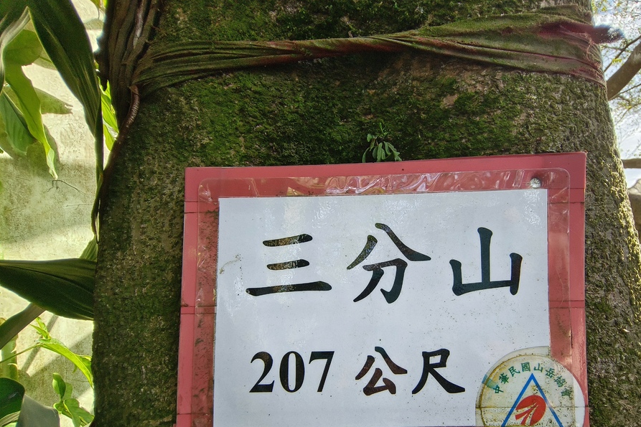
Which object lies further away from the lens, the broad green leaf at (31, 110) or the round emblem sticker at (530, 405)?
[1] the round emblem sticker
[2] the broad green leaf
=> 2
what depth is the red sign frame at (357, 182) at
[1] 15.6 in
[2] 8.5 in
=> 1
